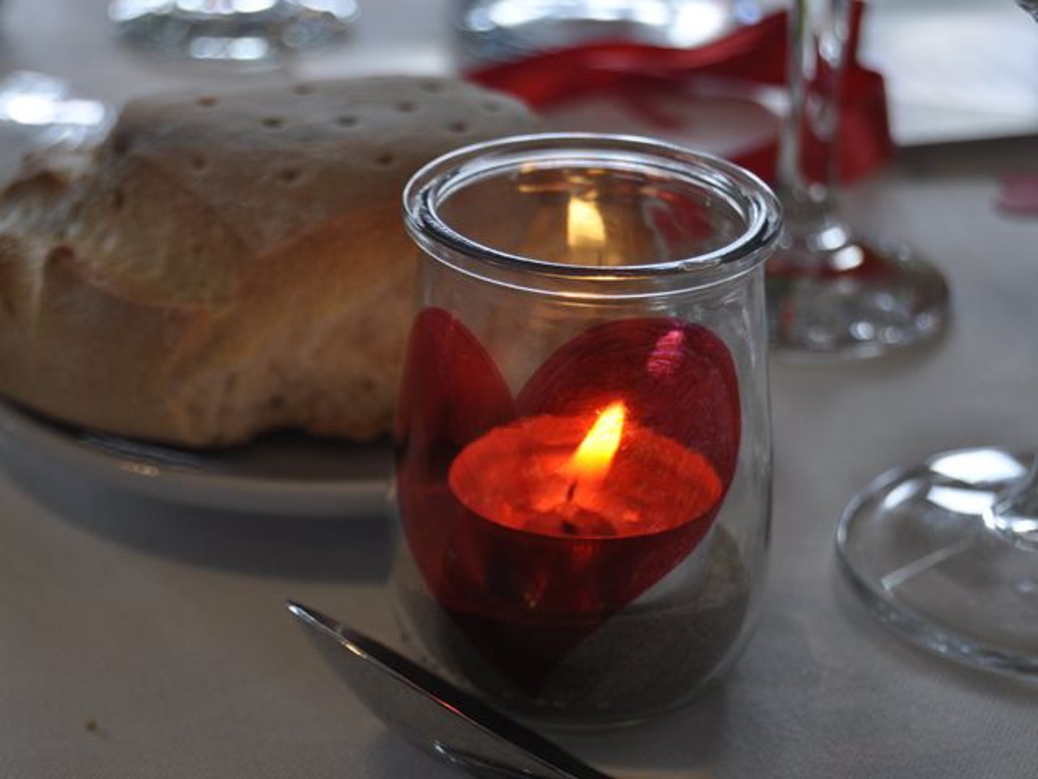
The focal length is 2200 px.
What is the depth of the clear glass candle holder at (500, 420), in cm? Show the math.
Endpoints: (596, 133), (574, 724)
Physical size ≈ 8.8 cm
Size in the image = sqrt((596 - 574)^2 + (724 - 133)^2) = 591 px
Distance from the camera = focal length * physical size / size in the image = 2200 * 8.8 / 591 = 32.8 cm
